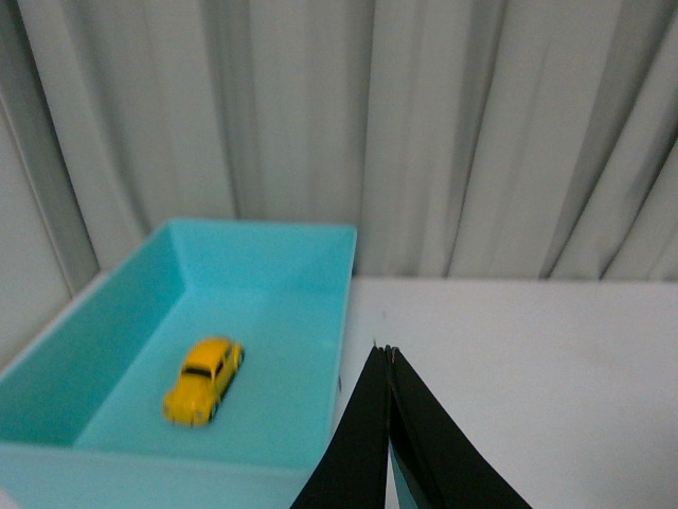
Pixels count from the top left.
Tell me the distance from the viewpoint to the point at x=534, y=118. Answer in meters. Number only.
0.459
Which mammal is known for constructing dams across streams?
The beaver
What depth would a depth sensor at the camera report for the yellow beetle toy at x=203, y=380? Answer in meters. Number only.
0.387
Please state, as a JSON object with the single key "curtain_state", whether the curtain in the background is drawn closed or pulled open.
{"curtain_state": "drawn closed"}
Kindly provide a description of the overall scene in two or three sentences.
A turquoise bin containing a yellow toy car stands on the left side of a white surface. A dark, pointed gripper extends into view from the bottom edge, and pale grey curtains hang across the background.
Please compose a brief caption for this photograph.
Toy car in a turquoise bin
